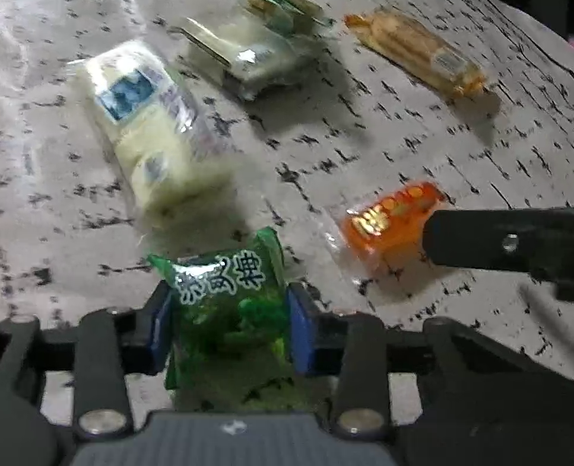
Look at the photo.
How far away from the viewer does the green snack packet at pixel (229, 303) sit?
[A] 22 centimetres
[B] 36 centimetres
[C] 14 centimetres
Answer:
[C]
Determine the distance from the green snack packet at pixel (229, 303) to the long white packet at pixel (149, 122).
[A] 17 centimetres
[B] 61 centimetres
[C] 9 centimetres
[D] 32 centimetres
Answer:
[C]
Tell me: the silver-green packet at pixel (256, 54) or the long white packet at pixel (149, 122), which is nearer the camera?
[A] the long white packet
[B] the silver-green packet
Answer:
[A]
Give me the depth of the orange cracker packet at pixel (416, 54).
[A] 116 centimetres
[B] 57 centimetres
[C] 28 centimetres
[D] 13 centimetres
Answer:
[C]
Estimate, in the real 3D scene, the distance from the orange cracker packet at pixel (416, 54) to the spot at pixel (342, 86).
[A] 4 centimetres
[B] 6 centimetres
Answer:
[B]
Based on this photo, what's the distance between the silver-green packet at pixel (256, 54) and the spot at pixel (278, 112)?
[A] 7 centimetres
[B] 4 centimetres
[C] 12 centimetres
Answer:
[B]
